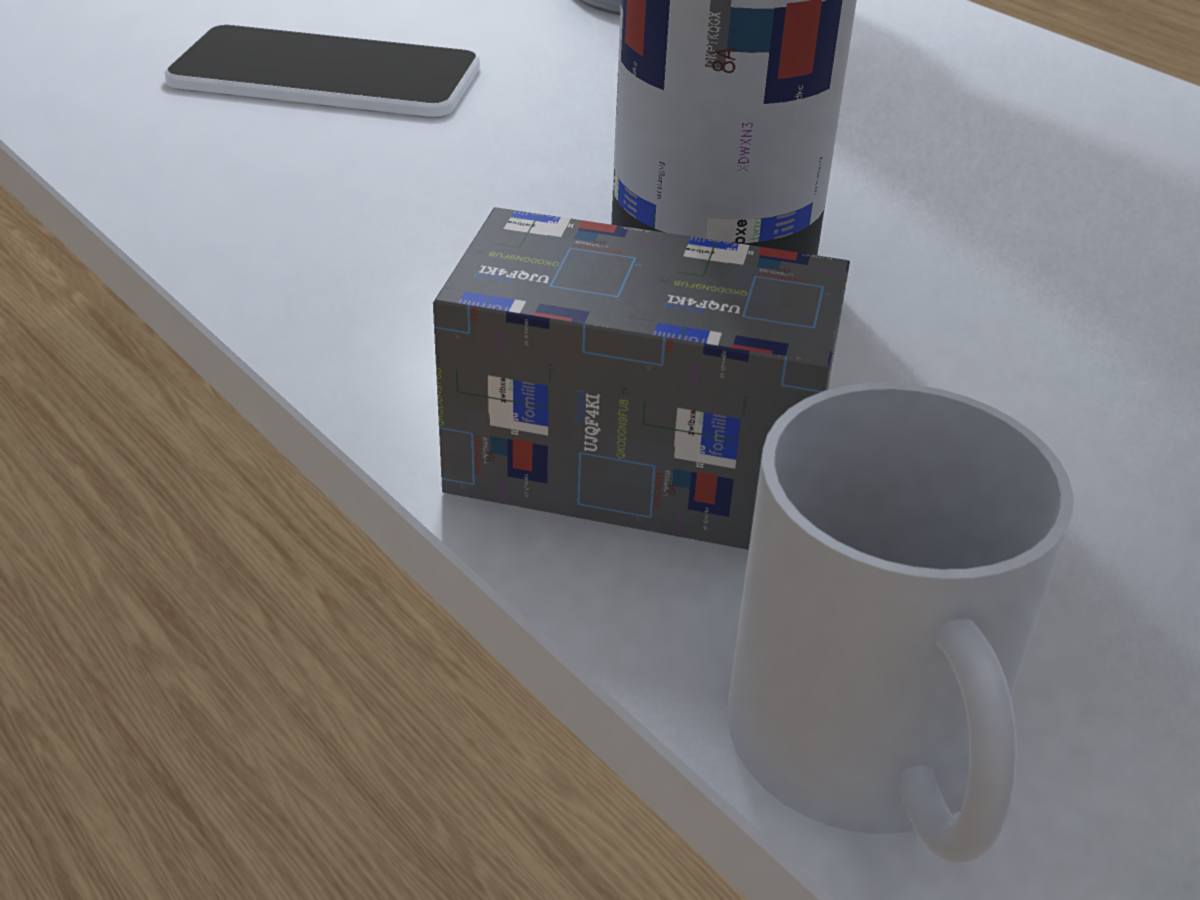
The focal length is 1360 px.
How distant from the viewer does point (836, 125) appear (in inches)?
20.89

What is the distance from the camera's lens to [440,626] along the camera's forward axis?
4.514 ft

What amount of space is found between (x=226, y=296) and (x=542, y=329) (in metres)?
0.20

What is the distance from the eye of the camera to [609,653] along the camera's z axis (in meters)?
0.41

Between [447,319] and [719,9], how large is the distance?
0.500ft

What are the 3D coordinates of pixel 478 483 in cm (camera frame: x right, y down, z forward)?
(-4.1, 1.1, 46.1)

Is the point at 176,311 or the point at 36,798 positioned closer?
the point at 176,311

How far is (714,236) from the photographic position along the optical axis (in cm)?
52.8

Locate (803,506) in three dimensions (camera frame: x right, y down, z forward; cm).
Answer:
(5.7, 1.6, 38.0)

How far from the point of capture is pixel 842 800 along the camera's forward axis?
35.9 centimetres

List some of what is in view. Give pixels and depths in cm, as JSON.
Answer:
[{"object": "box", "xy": [625, 369], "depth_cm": 41.8}]

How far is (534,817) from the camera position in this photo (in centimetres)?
119.9

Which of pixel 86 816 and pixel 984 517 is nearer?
pixel 984 517

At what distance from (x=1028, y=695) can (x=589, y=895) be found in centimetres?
80.4

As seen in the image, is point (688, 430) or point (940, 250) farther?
point (940, 250)

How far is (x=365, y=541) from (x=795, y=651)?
1.17 meters

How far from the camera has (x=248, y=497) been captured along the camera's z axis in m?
1.52

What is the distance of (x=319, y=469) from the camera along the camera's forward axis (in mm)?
503
